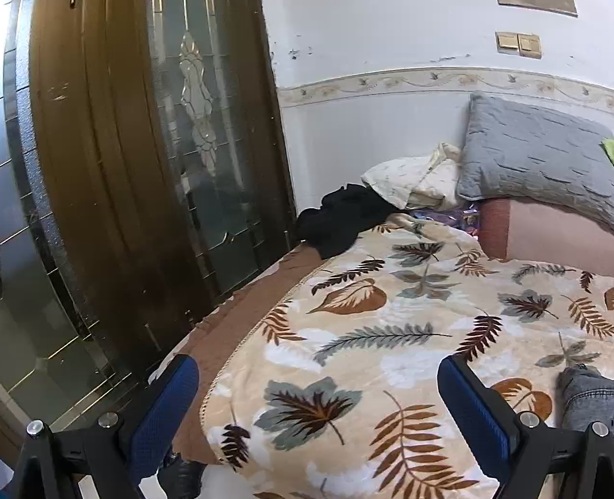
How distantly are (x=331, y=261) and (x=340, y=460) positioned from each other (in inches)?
22.09

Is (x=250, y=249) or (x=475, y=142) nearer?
(x=475, y=142)

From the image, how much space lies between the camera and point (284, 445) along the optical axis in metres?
0.353

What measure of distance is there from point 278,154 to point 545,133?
1.105 metres

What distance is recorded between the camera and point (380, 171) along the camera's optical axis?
0.943 metres

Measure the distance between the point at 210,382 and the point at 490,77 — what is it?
1245mm

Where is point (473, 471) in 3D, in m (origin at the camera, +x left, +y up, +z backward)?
(-0.212, -0.278, -0.248)

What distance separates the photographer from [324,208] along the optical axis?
99.0 cm

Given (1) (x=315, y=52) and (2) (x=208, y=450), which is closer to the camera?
(2) (x=208, y=450)

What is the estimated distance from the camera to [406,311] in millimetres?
574

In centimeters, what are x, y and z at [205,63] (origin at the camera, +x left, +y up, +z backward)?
(39.5, 72.8, -92.4)

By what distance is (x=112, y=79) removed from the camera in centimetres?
64.8

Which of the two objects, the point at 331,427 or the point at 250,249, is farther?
the point at 250,249

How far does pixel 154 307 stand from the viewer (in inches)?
35.45

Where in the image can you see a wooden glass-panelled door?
(135, 136)

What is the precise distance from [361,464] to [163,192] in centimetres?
93.6

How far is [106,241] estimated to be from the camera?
0.743 meters

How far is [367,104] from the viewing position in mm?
1115
